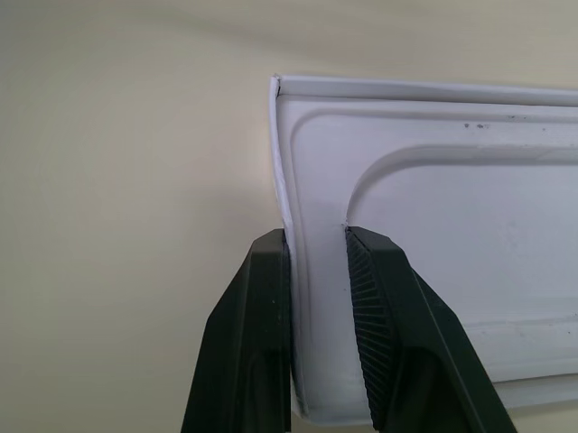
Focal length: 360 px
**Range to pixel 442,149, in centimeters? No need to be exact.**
Roughly 11 cm from the viewpoint.

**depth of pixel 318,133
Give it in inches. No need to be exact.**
About 4 in.

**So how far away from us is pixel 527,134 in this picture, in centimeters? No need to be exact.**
12 cm.

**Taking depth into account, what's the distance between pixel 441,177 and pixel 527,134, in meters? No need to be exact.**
My estimate is 0.03 m.

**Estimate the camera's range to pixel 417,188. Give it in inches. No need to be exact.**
5 in.

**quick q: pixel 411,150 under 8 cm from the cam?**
Nope

